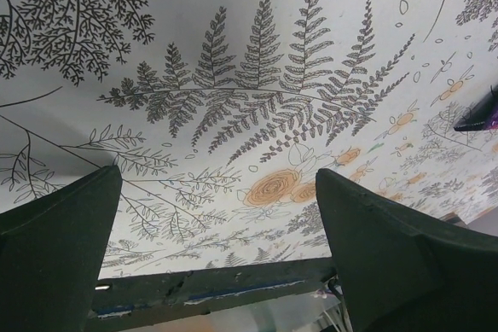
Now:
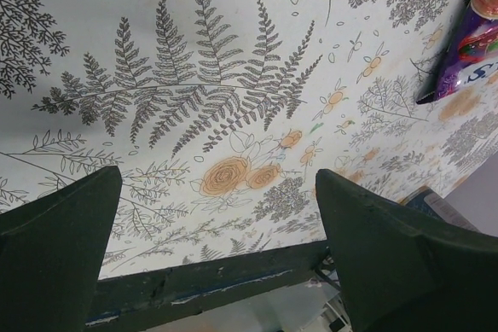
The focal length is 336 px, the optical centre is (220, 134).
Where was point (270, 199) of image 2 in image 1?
[308, 213]
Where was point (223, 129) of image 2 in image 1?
[287, 140]
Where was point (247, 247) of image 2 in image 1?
[271, 257]
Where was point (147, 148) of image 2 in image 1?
[206, 153]
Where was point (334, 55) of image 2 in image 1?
[420, 75]
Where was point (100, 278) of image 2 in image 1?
[123, 276]
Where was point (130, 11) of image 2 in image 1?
[231, 1]
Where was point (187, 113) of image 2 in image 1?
[256, 120]
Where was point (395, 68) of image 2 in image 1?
[472, 94]
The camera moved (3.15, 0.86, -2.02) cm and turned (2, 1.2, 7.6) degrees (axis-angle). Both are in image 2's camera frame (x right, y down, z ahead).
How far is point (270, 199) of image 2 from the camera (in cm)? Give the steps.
In image 1: (308, 213)
Lens distortion: small
Corrected for the turn = (308, 213) rotated by (-2, -1.2, -7.6) degrees = (312, 213)
Parallax in x = 312 - 270 = 42 px
Pixels from centre = 312 - 220 = 92 px
Depth = (focal length * move right - pixels from centre * move ahead) / parallax = (336 * 3.15 - 92 * (-2.02)) / 42 = (1058.4 - (-185.84)) / 42 = 1244.24 / 42 = 29.6 cm
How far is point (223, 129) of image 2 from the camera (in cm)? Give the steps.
In image 1: (287, 140)
Lens distortion: small
Corrected for the turn = (287, 140) rotated by (-2, -1.2, -7.6) degrees = (281, 143)
Parallax in x = 281 - 223 = 58 px
Pixels from centre = 281 - 220 = 61 px
Depth = (focal length * move right - pixels from centre * move ahead) / parallax = (336 * 3.15 - 61 * (-2.02)) / 58 = (1058.4 - (-123.22)) / 58 = 1181.62 / 58 = 20.4 cm
